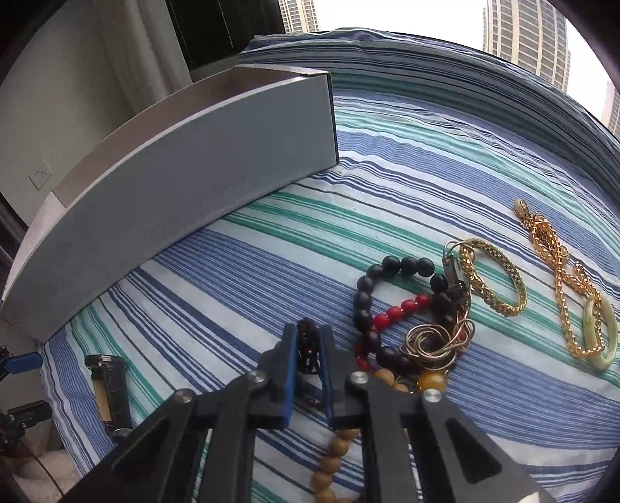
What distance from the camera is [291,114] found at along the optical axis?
0.168 meters

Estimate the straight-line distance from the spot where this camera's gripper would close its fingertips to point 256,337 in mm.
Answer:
40

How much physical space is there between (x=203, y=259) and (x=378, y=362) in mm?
159

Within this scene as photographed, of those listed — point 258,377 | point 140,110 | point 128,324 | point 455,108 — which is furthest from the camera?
point 140,110

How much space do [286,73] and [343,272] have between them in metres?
0.194

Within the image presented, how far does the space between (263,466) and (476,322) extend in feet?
0.535

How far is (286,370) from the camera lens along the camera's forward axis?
0.084 meters

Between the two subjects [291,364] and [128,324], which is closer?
[291,364]

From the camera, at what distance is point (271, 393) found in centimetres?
7.3

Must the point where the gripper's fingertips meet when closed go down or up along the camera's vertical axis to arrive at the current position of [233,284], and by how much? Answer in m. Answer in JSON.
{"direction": "up", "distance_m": 0.023}

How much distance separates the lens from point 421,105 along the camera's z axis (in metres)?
0.311

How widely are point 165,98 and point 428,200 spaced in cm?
45.5

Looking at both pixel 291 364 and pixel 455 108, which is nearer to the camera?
pixel 291 364

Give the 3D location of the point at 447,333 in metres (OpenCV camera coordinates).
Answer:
(0.080, 0.038, 0.115)

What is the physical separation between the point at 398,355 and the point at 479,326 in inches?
2.63

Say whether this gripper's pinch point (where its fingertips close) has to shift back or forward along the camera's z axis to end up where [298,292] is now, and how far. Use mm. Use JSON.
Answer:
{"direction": "forward", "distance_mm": 33}

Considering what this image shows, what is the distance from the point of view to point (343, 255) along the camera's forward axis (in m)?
0.172

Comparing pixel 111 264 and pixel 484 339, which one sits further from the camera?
pixel 111 264

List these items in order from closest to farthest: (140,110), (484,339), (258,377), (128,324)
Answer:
(258,377), (484,339), (128,324), (140,110)

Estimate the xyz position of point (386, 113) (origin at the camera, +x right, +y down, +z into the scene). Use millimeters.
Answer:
(124, -238, 297)

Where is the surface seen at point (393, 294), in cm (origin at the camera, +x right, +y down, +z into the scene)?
(5.8, 1.8, 15.0)

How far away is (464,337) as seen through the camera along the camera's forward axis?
0.113m

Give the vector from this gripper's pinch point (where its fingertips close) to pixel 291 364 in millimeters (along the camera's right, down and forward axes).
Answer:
(-7, 2, -40)

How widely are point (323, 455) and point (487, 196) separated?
26.0 centimetres

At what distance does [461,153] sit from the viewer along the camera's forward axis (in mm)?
223

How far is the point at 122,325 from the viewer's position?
0.551ft

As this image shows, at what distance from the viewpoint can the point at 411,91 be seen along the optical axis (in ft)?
1.095
